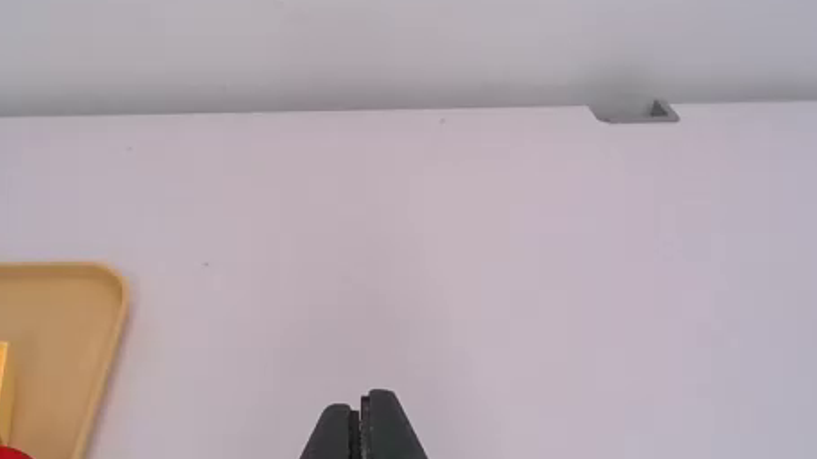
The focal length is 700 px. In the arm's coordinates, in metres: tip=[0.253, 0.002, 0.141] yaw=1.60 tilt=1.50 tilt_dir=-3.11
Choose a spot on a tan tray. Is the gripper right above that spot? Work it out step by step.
Tan tray: at (47, 316)
Where the gripper would land: below the image
Offset right in the image ≈ -0.162 m
Offset up in the image ≈ 0.217 m
Image right, in the arm's axes = (cos(yaw), sin(yaw)) = (cos(1.60), sin(1.60)) = (-0.029, 1.000)
Image up, in the arm's axes = (-sin(yaw), cos(yaw)) = (-1.000, -0.029)
Move = offset right × image right + offset up × image up = -0.162 × (-0.029, 1.000) + 0.217 × (-1.000, -0.029) = (-0.212, -0.168) m
New position = tip + move = (0.253, 0.002) + (-0.212, -0.168) = (0.041, -0.166) m
Distance to move = √((-0.212)² + (-0.168)²) = 0.270 m
Lined up (within 0.02 m)? 0.270 ≥ 0.02, so no
